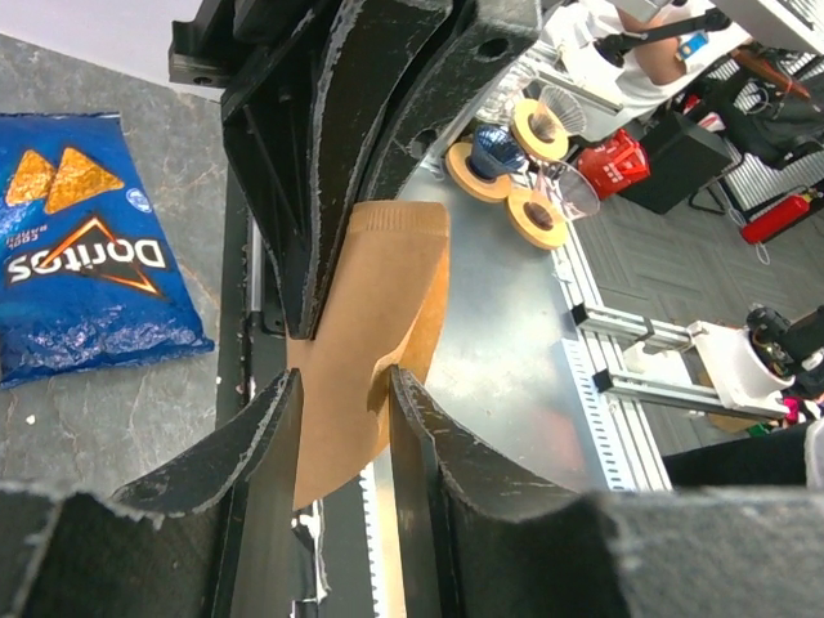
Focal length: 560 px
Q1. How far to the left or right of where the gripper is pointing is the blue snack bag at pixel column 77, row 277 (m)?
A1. Estimate: 0.232 m to the left.

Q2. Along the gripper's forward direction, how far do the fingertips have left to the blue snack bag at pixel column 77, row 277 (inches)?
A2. Roughly 9.7 in.

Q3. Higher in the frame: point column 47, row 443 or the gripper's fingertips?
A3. In the frame, the gripper's fingertips appear higher than point column 47, row 443.

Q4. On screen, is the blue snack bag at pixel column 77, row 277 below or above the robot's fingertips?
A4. In the photo, the blue snack bag at pixel column 77, row 277 is above the robot's fingertips.

